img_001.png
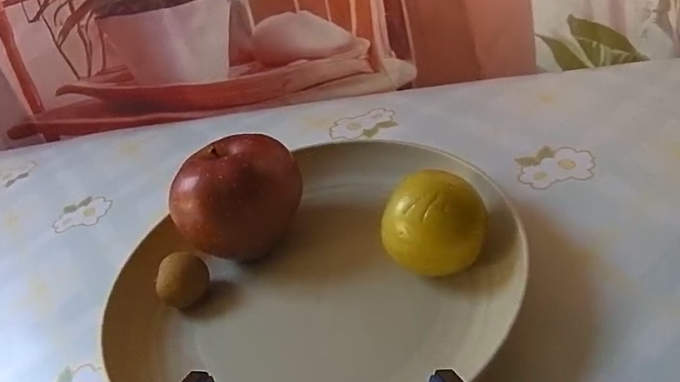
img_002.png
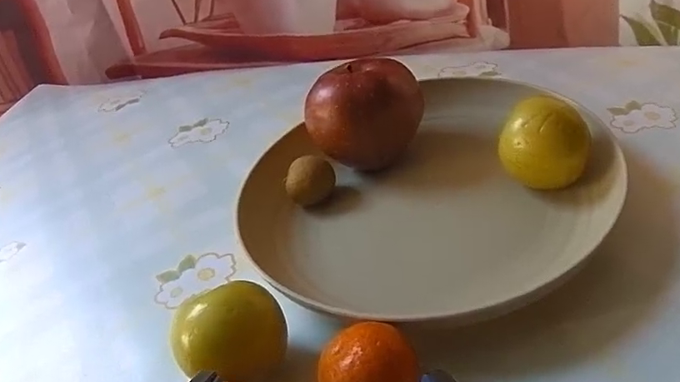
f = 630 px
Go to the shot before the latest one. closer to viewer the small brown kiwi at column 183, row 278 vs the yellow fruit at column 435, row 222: the yellow fruit
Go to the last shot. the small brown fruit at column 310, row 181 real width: 2.9 cm
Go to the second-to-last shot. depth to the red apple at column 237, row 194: 29.1 cm
